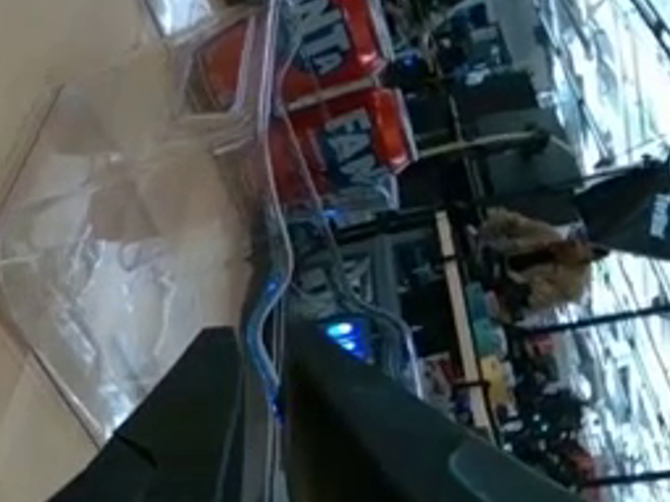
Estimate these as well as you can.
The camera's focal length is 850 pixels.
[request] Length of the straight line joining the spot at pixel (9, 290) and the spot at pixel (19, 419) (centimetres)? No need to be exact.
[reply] 5 cm
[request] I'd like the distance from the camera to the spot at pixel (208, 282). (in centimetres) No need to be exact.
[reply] 51 cm
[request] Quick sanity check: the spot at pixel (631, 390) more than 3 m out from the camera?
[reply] Yes
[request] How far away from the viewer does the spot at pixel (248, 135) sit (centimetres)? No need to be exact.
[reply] 27 cm
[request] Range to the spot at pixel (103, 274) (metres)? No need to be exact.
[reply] 0.37 m
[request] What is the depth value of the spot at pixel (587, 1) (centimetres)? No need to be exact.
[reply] 430 cm
